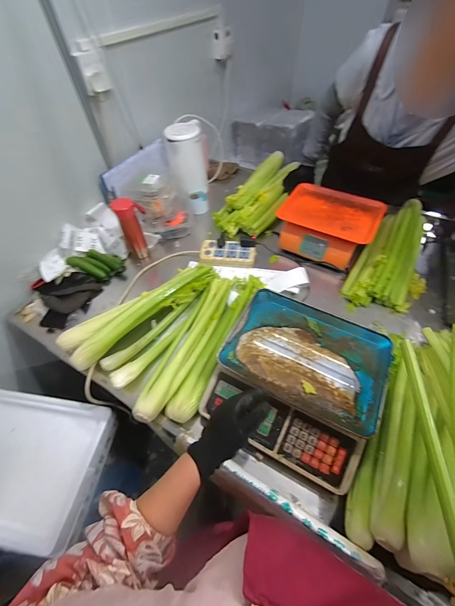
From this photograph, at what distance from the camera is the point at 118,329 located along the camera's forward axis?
66.4 centimetres

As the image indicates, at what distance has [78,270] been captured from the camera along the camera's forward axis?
0.828 meters

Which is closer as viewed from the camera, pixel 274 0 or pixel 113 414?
pixel 113 414

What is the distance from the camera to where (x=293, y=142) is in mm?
1231

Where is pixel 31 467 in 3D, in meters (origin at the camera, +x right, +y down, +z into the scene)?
(-0.513, 0.433, 0.683)

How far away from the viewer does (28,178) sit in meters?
0.744

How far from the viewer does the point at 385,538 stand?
391 millimetres

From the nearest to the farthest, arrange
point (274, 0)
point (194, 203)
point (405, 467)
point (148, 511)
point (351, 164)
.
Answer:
point (148, 511)
point (405, 467)
point (351, 164)
point (194, 203)
point (274, 0)

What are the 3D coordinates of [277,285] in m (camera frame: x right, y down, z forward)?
(0.150, -0.053, 0.787)

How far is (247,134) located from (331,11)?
83.7cm

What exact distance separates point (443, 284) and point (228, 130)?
114.4 centimetres

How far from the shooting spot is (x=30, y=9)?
0.552m

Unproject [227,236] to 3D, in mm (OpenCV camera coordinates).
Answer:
(1, -242, 943)

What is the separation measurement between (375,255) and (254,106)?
71.52 inches

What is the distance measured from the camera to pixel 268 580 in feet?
0.645

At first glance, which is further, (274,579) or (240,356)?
(240,356)

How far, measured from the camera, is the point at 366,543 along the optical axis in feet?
1.355

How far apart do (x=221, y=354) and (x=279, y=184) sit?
2.594 feet

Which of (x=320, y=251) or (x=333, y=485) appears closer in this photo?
(x=333, y=485)

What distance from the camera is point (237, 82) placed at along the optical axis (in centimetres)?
186.7

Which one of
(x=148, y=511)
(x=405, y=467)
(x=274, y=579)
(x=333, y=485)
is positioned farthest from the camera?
(x=333, y=485)

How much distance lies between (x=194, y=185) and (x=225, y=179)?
12.00 inches

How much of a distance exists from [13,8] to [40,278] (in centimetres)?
59.7
